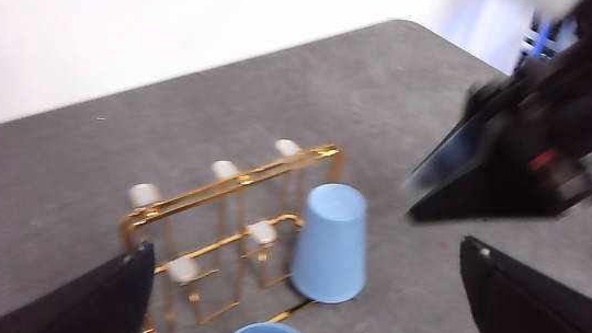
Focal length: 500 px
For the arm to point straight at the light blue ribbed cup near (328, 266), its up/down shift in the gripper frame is 21.2 cm down.
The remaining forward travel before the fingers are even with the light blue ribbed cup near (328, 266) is 32.0 cm.
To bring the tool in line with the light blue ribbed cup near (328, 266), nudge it right.
